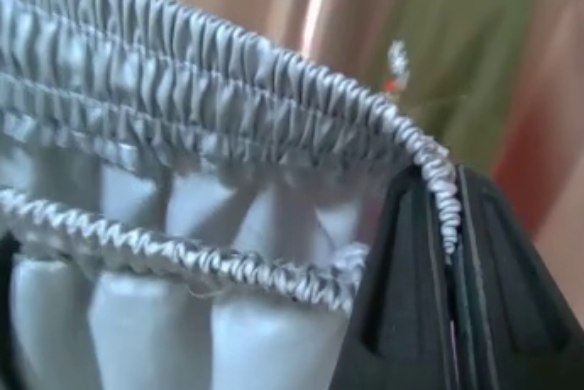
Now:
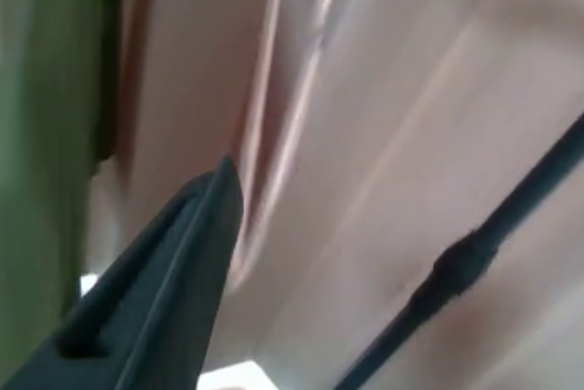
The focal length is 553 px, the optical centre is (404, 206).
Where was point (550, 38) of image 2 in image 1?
out of view
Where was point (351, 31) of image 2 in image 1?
out of view
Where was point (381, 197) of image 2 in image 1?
out of view
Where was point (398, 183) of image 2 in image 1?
out of view
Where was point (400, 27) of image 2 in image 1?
out of view
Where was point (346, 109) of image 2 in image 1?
out of view
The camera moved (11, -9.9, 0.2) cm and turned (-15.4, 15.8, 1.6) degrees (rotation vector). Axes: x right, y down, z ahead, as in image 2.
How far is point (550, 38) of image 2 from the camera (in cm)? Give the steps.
Same point in image 1: out of view, so can't triangulate
Estimated depth ≈ 51.4 cm
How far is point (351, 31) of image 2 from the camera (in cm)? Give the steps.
Same point in image 1: out of view, so can't triangulate
Estimated depth ≈ 54.4 cm
